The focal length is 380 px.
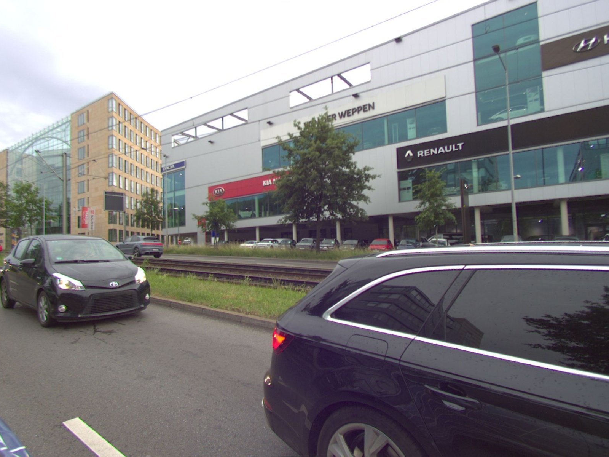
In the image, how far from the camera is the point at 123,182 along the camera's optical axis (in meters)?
73.7

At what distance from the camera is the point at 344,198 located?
28864mm

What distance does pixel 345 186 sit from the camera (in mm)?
30135

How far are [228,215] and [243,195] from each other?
1200 cm

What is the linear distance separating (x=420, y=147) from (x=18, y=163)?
32861mm

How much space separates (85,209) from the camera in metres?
69.1

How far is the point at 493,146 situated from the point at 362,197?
11.3m

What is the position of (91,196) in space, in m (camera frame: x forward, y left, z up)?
(72.93, 41.97, 6.12)

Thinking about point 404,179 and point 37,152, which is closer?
point 37,152

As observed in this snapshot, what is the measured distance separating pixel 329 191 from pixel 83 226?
2309 inches

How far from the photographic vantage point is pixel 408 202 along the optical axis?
36.2 metres

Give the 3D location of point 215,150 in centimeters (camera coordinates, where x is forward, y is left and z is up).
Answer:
(5288, 1261, 1065)

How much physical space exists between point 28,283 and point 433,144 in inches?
1333

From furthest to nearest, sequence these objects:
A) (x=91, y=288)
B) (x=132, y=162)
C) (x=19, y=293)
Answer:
(x=132, y=162) > (x=19, y=293) > (x=91, y=288)

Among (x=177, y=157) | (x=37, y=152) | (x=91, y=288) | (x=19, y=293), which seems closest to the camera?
(x=91, y=288)

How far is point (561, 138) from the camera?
29186 millimetres

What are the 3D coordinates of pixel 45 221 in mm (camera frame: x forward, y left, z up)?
(65563, 46041, 1220)

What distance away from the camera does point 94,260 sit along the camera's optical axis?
6748mm

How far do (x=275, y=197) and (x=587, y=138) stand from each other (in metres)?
23.3

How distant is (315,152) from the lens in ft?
87.5

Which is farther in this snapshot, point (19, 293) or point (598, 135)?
point (598, 135)

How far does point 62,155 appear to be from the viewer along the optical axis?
83.8 feet

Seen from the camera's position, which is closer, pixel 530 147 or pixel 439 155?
pixel 530 147
